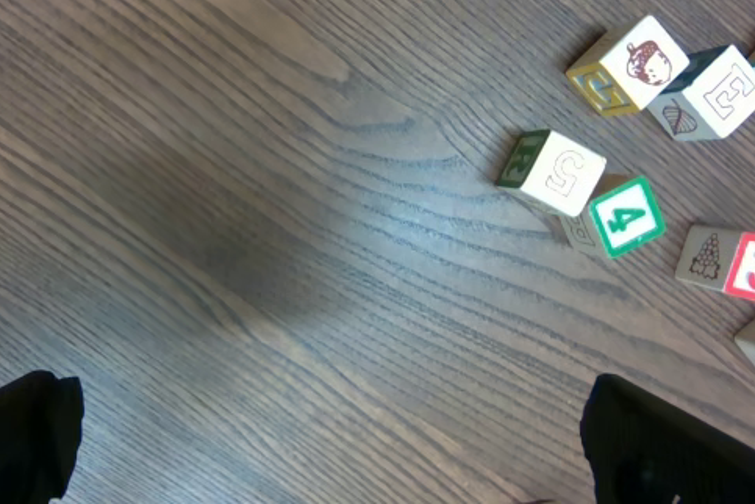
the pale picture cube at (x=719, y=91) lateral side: Right
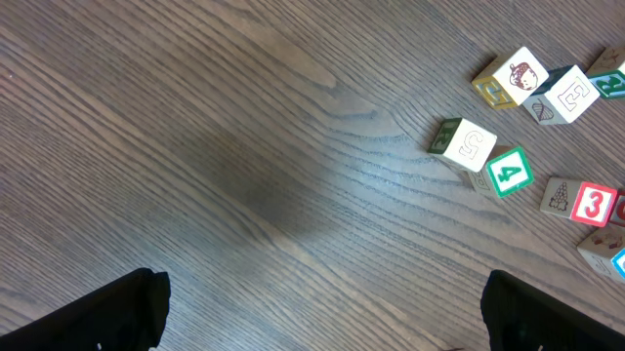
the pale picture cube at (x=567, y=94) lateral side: Right
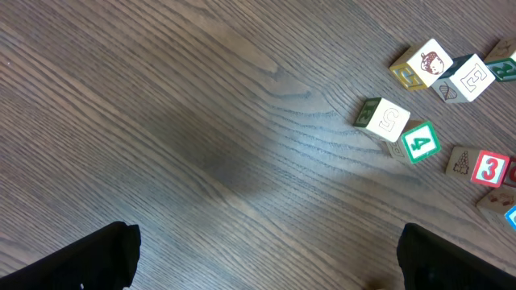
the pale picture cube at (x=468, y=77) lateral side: Right
